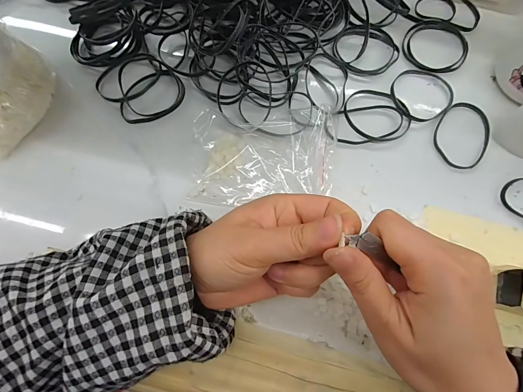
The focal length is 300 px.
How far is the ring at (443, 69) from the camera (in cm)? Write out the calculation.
Opposite edges: (401, 46), (468, 46)
Real size: about 6.9 cm
Size in pixels = 468 - 401 = 67 px
Depth = focal length * real size / size in pixels = 300 * 6.9 / 67 = 30.9 cm
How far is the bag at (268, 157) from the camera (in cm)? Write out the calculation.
Opposite edges: (195, 138), (336, 137)
Real size: about 12.8 cm
Size in pixels = sqrt((336 - 195)^2 + (138 - 137)^2) = 141 px
Depth = focal length * real size / size in pixels = 300 * 12.8 / 141 = 27.2 cm
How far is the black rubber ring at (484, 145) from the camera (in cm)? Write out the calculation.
Opposite edges: (461, 102), (461, 169)
Real size: about 6.4 cm
Size in pixels = 169 - 102 = 67 px
Depth = focal length * real size / size in pixels = 300 * 6.4 / 67 = 28.7 cm
